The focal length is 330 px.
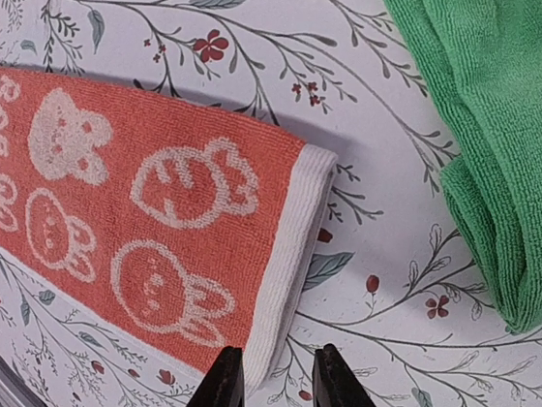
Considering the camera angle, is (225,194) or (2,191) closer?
(225,194)

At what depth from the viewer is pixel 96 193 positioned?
0.151 m

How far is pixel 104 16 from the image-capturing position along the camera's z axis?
0.464ft

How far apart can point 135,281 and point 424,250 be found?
13.6cm

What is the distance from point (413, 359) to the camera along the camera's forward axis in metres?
0.135

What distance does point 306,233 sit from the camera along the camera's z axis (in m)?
0.124

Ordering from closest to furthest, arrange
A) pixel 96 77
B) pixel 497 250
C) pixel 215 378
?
1. pixel 215 378
2. pixel 497 250
3. pixel 96 77

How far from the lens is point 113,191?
14.9cm

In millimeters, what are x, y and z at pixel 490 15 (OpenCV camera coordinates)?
(80, -68, 88)

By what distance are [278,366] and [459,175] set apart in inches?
4.70

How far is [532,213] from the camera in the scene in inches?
3.03

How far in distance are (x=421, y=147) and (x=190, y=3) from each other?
121 mm

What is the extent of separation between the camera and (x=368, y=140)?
4.91 inches

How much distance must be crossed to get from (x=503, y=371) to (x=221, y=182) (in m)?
0.169

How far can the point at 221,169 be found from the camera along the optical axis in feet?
0.439

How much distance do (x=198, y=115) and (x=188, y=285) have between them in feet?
0.250

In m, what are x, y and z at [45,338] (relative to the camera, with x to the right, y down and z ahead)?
(-0.168, 0.102, 0.193)

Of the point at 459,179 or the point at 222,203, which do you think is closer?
the point at 459,179

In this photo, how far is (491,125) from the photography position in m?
0.087

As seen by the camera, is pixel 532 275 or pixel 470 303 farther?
pixel 470 303

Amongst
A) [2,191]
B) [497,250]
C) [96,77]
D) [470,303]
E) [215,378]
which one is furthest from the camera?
[2,191]

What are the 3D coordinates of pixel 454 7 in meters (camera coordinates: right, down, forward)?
(0.068, -0.072, 0.094)

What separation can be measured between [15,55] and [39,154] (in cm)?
8.0
